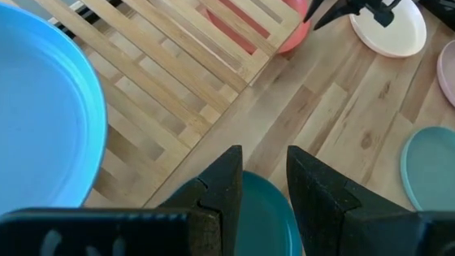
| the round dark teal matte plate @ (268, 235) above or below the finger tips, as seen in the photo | below |
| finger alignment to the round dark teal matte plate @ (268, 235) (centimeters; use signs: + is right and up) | (+2, -23) |
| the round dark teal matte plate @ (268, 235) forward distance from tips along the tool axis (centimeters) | 19 |
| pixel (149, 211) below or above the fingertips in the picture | below |
